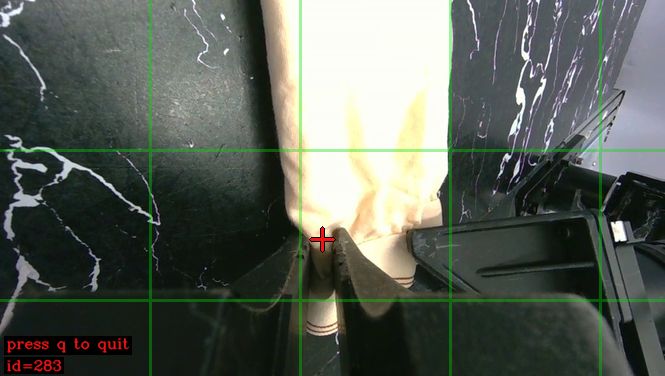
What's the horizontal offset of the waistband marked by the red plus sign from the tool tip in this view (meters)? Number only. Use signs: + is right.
+0.001
